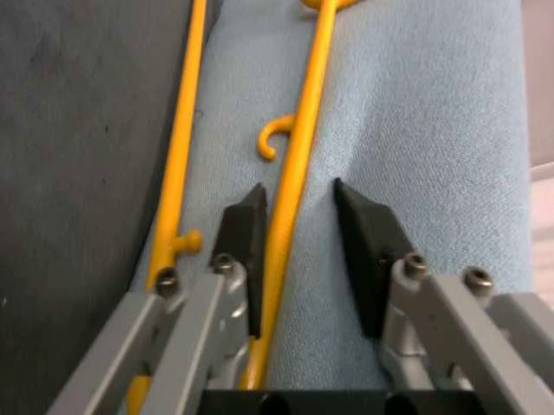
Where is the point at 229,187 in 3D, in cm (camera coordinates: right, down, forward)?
(-2.5, -0.9, 15.9)

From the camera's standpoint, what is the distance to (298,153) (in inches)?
5.69

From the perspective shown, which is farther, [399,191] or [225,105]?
[225,105]

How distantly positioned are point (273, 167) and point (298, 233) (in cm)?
3.6

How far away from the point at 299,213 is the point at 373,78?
77 mm

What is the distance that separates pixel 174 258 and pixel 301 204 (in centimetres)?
6.8

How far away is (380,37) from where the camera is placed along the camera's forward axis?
169 millimetres

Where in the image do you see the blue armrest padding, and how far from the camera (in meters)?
(424,111), 0.145 meters

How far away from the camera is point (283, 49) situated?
0.19 metres

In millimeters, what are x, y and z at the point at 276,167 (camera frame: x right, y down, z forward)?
(1, -17, 156)

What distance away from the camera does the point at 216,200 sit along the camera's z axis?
0.16 meters

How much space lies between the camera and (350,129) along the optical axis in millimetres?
152

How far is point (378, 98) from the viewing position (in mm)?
155

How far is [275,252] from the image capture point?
0.426 feet

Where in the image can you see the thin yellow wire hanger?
[303, 139]

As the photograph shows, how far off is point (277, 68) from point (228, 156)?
0.06 meters

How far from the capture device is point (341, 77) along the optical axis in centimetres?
16.4

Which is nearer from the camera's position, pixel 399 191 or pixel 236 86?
pixel 399 191
